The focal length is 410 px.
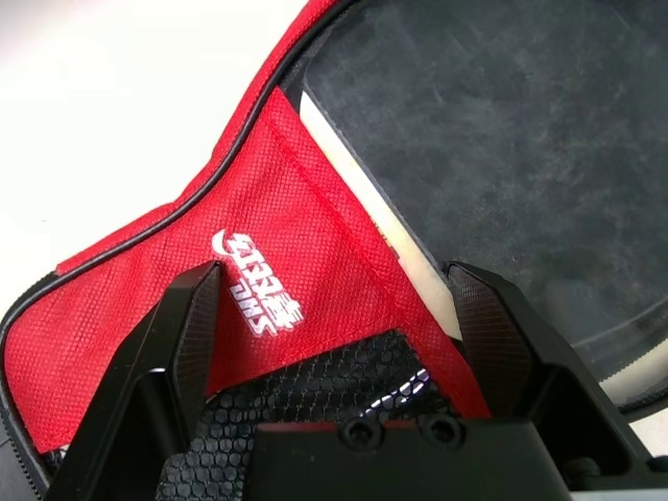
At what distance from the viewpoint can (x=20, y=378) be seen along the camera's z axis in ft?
0.405

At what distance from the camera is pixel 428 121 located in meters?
0.130

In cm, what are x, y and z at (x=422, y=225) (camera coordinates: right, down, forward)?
(3.0, -0.9, 13.0)

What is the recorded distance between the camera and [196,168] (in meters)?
0.131

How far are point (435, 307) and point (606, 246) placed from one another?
5.8 centimetres

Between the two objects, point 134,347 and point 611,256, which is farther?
point 611,256

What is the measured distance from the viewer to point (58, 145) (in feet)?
0.440

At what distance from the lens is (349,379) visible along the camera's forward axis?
12.4 cm

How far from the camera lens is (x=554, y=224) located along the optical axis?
129 millimetres

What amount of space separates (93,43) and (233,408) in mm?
129

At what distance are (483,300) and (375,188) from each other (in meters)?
0.049

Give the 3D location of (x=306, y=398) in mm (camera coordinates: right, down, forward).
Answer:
(-6, 44, 125)

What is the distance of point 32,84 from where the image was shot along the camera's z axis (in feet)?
0.445

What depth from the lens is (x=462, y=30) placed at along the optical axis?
0.127m

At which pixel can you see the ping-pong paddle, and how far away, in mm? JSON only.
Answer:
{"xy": [491, 137], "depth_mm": 129}

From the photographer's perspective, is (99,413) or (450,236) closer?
(99,413)

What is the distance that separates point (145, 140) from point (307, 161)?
55 millimetres
